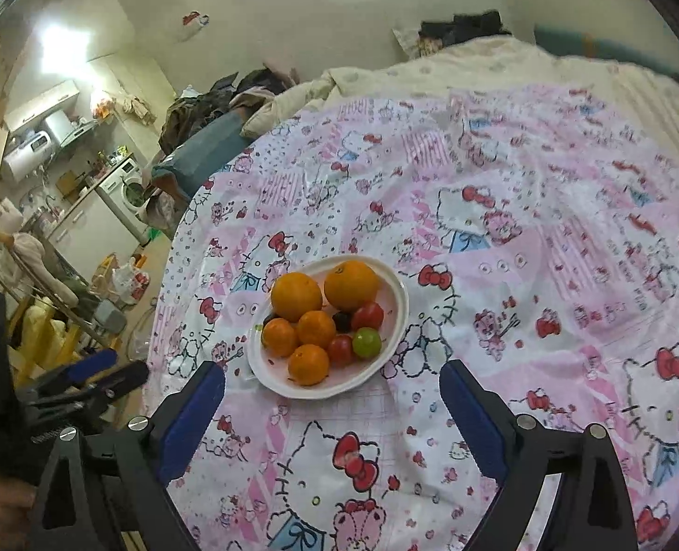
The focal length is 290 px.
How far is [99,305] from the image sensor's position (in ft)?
4.979

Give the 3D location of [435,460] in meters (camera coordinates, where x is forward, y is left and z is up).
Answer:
(0.185, -0.078, -0.146)

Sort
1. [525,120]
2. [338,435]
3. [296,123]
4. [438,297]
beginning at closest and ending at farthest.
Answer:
[338,435]
[438,297]
[525,120]
[296,123]

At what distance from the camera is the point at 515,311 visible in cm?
25.2

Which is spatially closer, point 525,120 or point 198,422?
point 198,422

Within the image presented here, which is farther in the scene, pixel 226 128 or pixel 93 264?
pixel 93 264

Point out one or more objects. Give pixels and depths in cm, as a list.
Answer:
- white plate (402, 297): 30.3 cm
- patterned cloth (553, 255): 25.7 cm

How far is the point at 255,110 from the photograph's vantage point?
0.876m

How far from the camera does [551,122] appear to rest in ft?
1.363

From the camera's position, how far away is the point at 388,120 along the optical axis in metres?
0.649

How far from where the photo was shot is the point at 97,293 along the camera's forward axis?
156.7 cm

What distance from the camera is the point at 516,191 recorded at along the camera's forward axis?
0.338m

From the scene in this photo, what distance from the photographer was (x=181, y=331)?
387mm

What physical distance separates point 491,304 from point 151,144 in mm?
3367

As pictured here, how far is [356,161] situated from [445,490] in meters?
0.546

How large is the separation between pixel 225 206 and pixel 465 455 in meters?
0.603

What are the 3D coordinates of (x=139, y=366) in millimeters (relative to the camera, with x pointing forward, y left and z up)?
(157, 139, -62)

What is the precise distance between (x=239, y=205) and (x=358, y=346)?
1.433 feet
